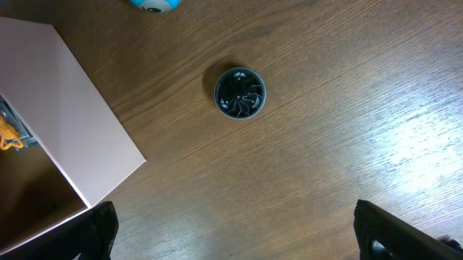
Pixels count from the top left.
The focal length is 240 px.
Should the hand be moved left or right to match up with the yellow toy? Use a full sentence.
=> To grasp the yellow toy, the jaws have to slide left.
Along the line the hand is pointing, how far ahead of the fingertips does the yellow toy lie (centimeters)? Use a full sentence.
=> The along-axis distance from the fingertips to the yellow toy works out to 12.5 centimeters.
